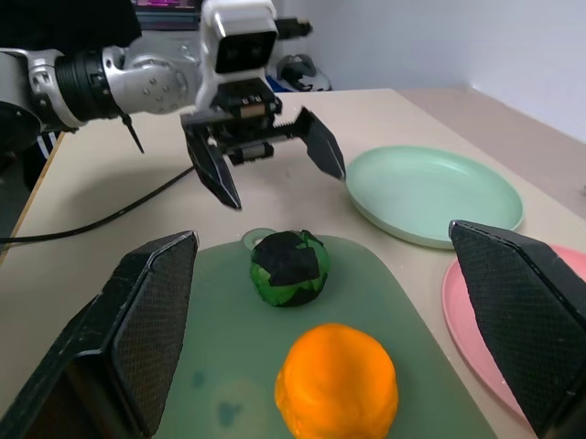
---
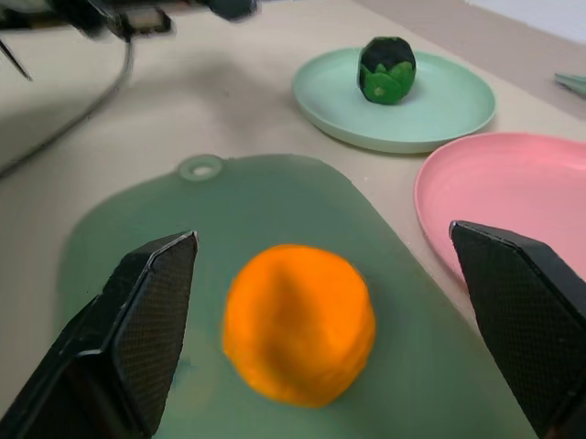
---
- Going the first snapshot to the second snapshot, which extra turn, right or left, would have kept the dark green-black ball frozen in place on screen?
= right
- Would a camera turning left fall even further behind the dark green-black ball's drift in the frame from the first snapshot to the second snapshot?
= yes
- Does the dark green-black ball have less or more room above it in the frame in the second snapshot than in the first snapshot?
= less
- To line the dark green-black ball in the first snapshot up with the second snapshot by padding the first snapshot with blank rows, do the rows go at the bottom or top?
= bottom
